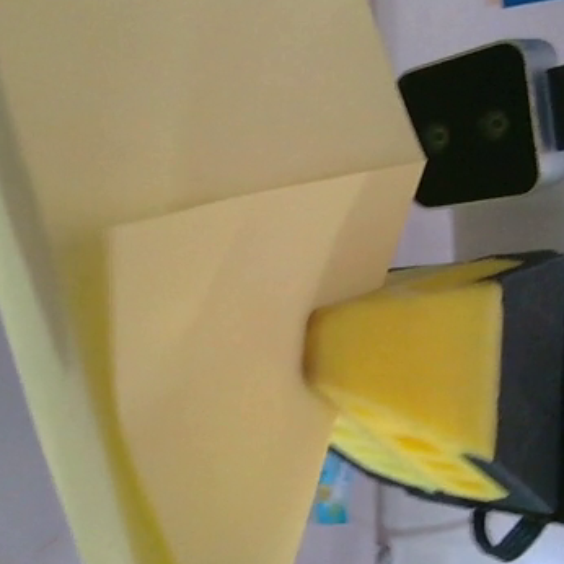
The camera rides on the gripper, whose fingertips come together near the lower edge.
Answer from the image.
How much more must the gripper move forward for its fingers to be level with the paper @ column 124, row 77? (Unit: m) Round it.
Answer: 0.03
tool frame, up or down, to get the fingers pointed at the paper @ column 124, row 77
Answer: up
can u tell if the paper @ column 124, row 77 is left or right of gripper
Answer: left
